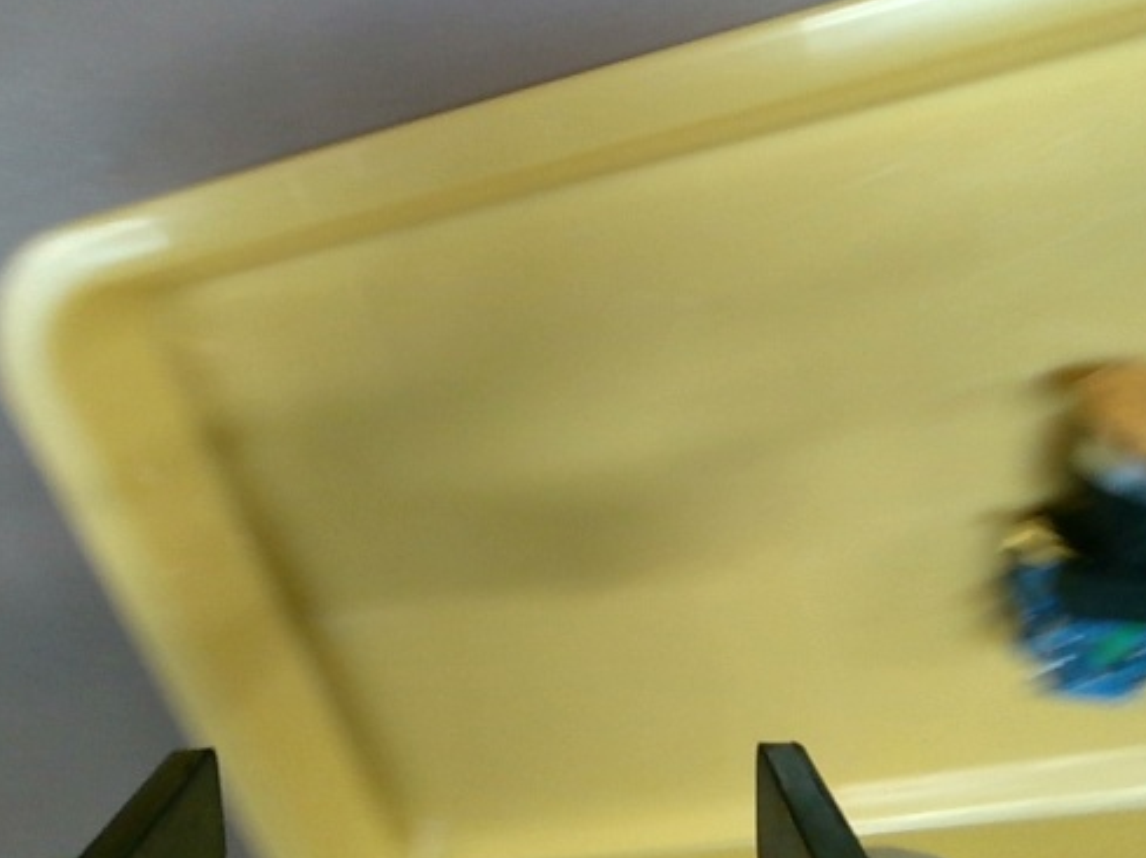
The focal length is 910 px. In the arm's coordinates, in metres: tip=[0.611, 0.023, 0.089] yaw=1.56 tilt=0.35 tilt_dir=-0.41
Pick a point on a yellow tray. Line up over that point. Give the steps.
Yellow tray: at (547, 448)
Spot straight below the gripper: (551, 510)
Gap right in the image ≈ -0.001 m
Gap up in the image ≈ 0.018 m
Image right, in the arm's axes = (cos(yaw), sin(yaw)) = (cos(1.56), sin(1.56)) = (0.011, 1.000)
Image up, in the arm's axes = (-sin(yaw), cos(yaw)) = (-1.000, 0.011)
Move = gap right × image right + gap up × image up = -0.001 × (0.011, 1.000) + 0.018 × (-1.000, 0.011) = (-0.018, -0.001) m
Goal = tip + move = (0.611, 0.023) + (-0.018, -0.001) = (0.593, 0.022) m
Length of the move = √((-0.018)² + (-0.001)²) = 0.018 m
Lined up to begin with (within 0.02 m)? 0.018 < 0.02, so yes
